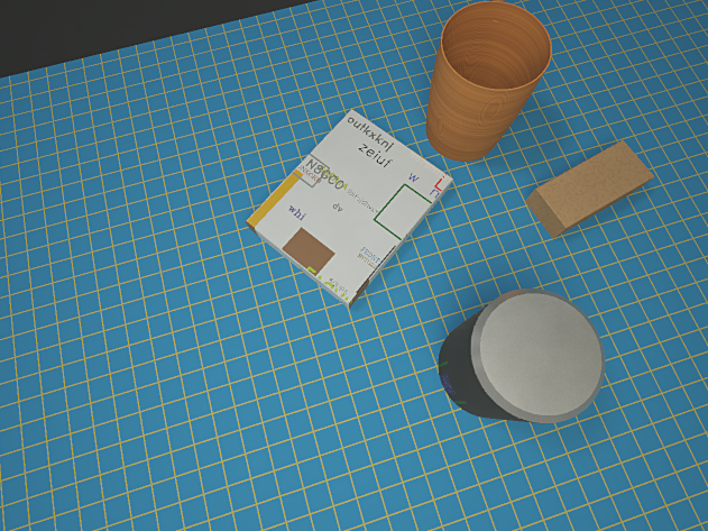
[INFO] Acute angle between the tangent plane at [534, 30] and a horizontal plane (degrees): 90
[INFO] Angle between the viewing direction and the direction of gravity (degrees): 17
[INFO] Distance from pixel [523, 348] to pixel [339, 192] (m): 0.20
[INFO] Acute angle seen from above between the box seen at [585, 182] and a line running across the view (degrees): 30
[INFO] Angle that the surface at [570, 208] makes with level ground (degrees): 0
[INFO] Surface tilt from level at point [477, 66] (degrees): 86
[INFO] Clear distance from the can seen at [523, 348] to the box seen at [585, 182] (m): 0.09
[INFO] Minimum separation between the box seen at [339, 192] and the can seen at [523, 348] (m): 0.07
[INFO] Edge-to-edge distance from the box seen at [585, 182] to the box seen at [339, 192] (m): 0.07
